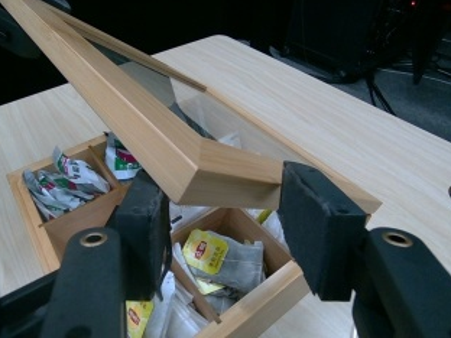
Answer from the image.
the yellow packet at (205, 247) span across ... 3.1 cm
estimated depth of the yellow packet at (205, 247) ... 24.5 cm
